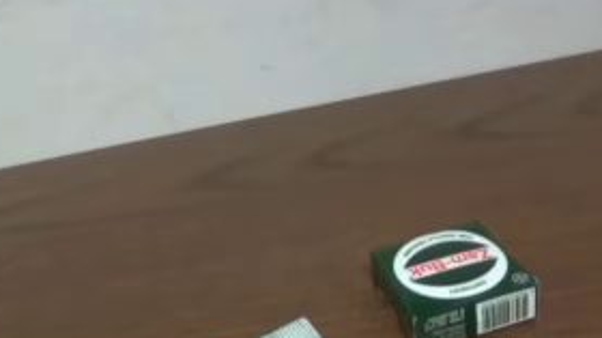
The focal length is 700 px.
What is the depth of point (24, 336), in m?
0.413
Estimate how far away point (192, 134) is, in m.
0.614
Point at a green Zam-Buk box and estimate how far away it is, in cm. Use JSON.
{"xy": [461, 289], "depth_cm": 33.5}
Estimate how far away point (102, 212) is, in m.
0.526
